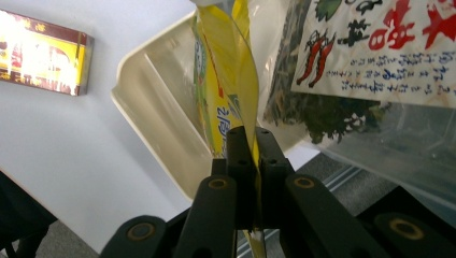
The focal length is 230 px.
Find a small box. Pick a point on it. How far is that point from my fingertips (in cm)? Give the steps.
Where the fingertips would meet: at (246, 142), depth ≈ 11.2 cm
Small box: at (44, 48), depth ≈ 20.6 cm
Forward = object depth - fingertip depth = 20.6 - 11.2 = 9.4 cm
Right of the fingertips ≈ -17.2 cm
Down from the fingertips ≈ -7.8 cm
Total distance = sqrt(forward^2 + right^2 + down^2) = sqrt(9.4^2 + (-17.2)^2 + (-7.8)^2) = 21.1 cm
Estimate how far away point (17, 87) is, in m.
0.23
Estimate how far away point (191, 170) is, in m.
0.26
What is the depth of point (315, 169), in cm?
111.8
